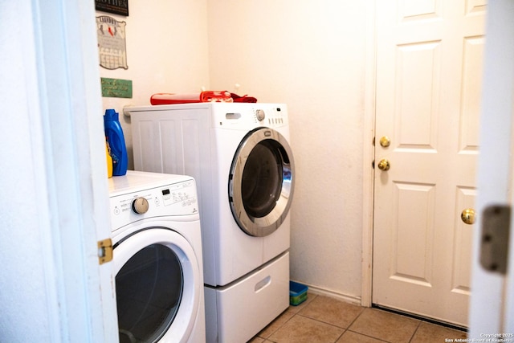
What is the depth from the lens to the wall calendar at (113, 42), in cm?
212.1
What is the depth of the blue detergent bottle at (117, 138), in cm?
182.1
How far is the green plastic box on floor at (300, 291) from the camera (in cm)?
240.6
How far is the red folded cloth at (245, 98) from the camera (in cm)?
215.2
